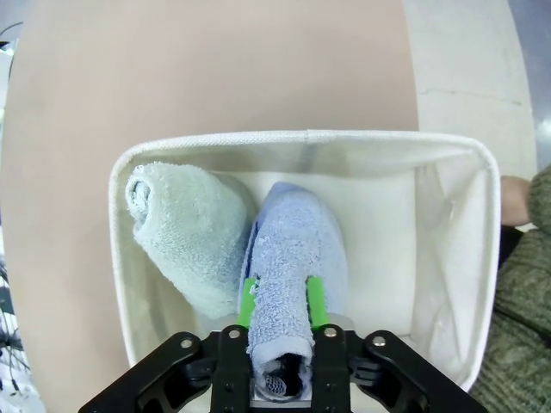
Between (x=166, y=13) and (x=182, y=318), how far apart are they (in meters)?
0.366

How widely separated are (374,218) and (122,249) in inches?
9.76

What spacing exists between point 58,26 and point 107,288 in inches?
15.80

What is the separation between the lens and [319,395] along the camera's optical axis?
0.075 metres

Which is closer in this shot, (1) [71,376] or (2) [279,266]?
(2) [279,266]

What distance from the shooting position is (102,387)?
0.365 m

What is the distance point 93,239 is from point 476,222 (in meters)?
0.414

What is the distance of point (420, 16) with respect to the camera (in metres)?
1.124

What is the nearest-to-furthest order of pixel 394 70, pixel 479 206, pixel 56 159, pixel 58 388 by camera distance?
pixel 479 206 < pixel 394 70 < pixel 56 159 < pixel 58 388

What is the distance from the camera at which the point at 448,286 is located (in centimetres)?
25.3

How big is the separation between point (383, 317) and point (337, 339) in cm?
26.8

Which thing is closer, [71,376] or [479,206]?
[479,206]

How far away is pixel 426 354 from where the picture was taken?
0.280m

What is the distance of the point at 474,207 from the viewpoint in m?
0.214

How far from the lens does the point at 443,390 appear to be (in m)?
0.071

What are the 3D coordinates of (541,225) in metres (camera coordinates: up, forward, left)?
(-0.016, 0.305, -0.350)

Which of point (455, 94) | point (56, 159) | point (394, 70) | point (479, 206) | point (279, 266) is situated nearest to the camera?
point (279, 266)

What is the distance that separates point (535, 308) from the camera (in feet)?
0.834

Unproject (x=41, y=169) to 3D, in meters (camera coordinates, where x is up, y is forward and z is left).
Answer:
(0.062, 0.346, 0.326)

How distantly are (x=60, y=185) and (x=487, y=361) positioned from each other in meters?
0.590

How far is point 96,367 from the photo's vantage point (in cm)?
36.2

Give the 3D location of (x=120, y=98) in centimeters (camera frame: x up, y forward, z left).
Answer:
(14.2, 33.5, 19.0)

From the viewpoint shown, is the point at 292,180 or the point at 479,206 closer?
the point at 479,206
